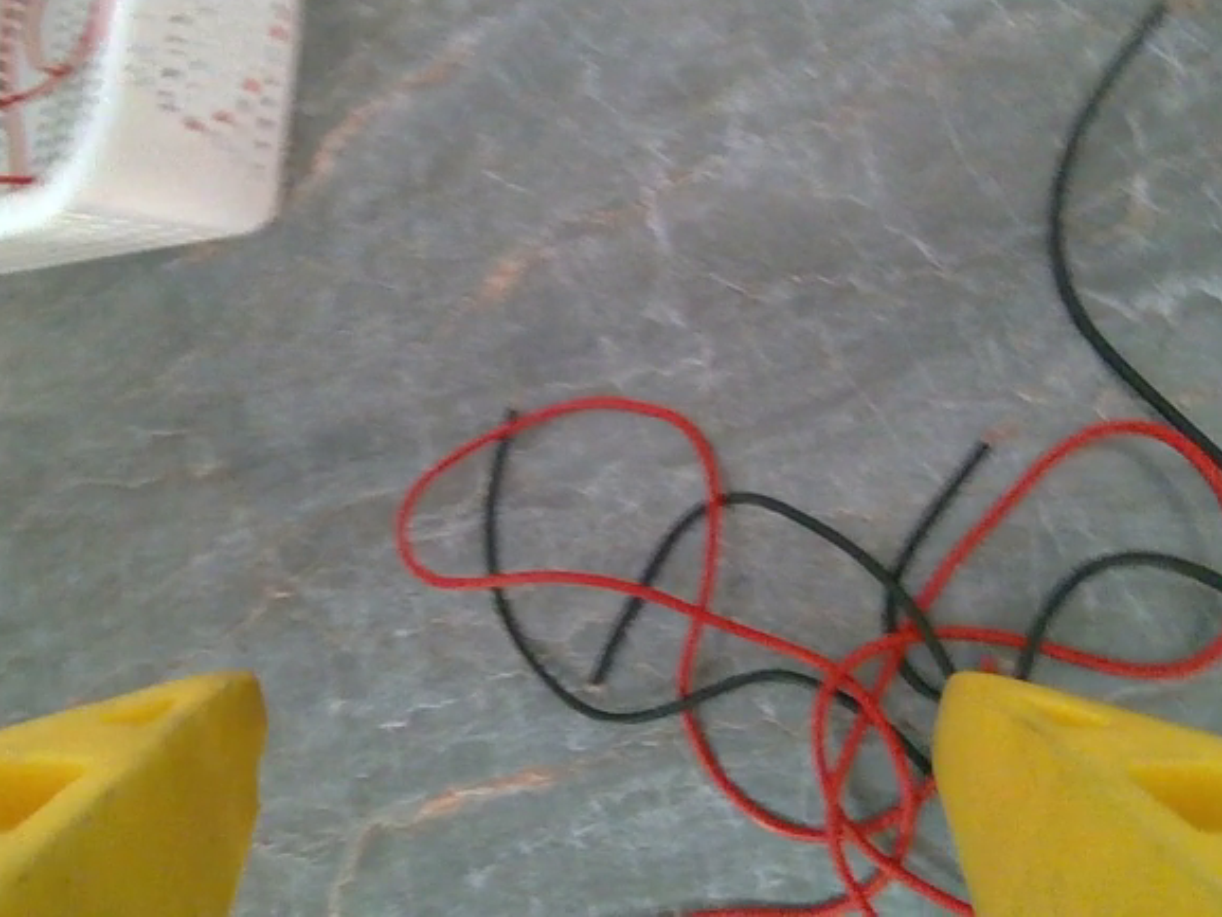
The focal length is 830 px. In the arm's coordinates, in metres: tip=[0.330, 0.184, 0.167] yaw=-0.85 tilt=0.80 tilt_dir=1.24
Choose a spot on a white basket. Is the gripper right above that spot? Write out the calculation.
White basket: pixel (147, 145)
Going straight down, the gripper lands at: (856, 638)
Error right in the picture ≈ -0.196 m
Error up in the picture ≈ 0.155 m
Picture right, in the arm's axes = (cos(yaw), sin(yaw)) = (cos(-0.85), sin(-0.85)) = (0.660, -0.751)
Picture up, in the arm's axes = (-sin(yaw), cos(yaw)) = (0.751, 0.660)
Move = error right * picture right + error up * picture up = -0.196 * (0.660, -0.751) + 0.155 * (0.751, 0.660) = (-0.013, 0.249) m
New position = tip + move = (0.330, 0.184) + (-0.013, 0.249) = (0.317, 0.433) m
Length of the move = sqrt((-0.013)^2 + 0.249^2) = 0.249 m
Lined up (within 0.02 m)? 0.249 >= 0.02, so no
